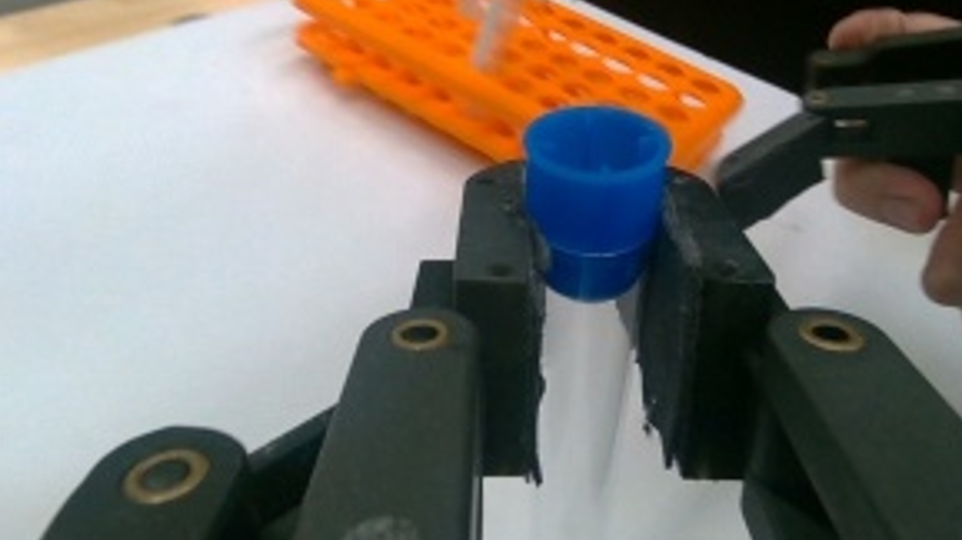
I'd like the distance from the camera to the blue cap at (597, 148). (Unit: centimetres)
11.0 centimetres
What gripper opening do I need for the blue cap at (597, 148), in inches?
0.7 inches
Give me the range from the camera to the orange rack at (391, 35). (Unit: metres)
0.388 metres
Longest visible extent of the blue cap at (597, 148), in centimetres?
2.8 centimetres
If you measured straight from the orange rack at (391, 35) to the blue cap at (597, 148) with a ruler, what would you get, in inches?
11.8 inches
